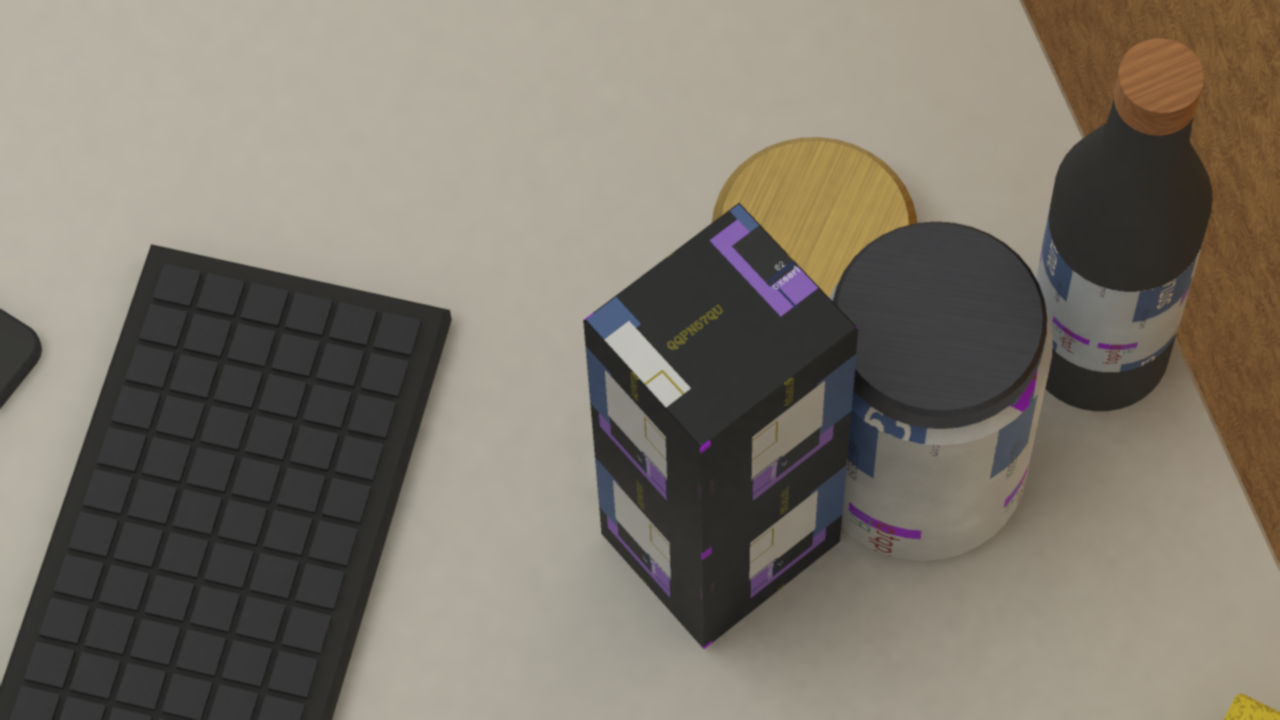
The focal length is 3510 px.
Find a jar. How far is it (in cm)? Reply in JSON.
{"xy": [940, 388], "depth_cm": 128.7}
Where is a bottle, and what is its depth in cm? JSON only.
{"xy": [1126, 234], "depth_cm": 130.3}
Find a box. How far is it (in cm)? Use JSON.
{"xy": [721, 422], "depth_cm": 121.5}
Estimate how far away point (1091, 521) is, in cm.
142.0
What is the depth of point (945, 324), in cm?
129.7
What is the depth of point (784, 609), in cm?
140.8
